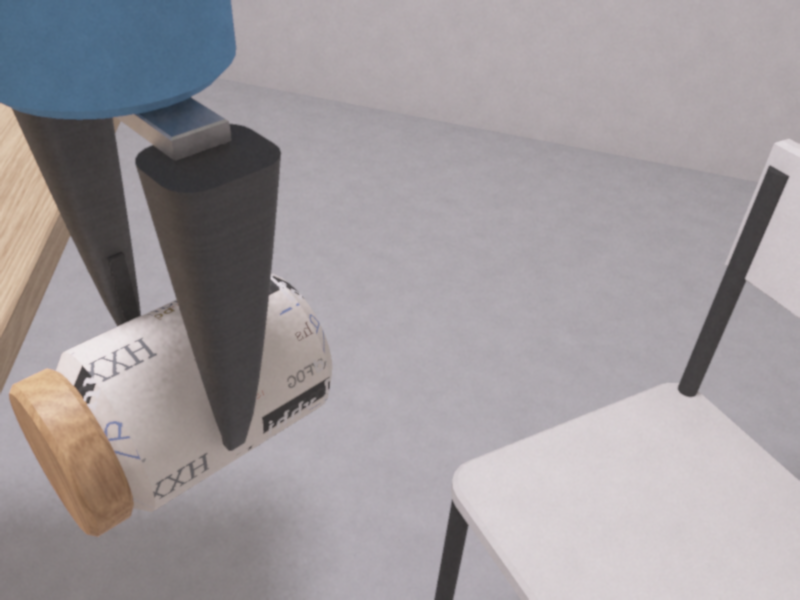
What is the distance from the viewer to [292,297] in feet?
0.89

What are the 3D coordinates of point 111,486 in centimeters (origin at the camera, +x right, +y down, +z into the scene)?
(-8.8, 5.7, 23.3)

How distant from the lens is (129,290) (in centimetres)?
27.4

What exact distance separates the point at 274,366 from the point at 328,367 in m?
0.02

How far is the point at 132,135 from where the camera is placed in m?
2.57

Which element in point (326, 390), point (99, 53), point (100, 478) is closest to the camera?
point (99, 53)

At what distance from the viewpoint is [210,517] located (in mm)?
1423

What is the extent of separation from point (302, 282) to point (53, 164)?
177.0 cm

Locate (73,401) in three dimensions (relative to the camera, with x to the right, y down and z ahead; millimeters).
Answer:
(-99, 31, 232)

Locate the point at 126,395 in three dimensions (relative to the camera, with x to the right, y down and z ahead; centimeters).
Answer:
(-8.4, 2.9, 23.5)

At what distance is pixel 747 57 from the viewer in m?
2.39

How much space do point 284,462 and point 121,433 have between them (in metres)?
1.34

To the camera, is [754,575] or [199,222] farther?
[754,575]

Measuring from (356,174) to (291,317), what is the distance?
2.23m

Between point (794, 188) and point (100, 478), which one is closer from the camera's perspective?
point (100, 478)

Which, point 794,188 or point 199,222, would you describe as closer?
point 199,222

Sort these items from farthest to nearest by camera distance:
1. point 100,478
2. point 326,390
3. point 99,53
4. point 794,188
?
point 794,188
point 326,390
point 100,478
point 99,53

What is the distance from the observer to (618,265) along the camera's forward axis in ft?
7.08

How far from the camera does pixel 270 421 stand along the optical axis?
0.27 metres

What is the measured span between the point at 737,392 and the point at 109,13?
1853mm

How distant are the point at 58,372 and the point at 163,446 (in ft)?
0.14

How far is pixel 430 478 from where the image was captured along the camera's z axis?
1.53 meters

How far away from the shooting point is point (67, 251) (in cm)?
203.6
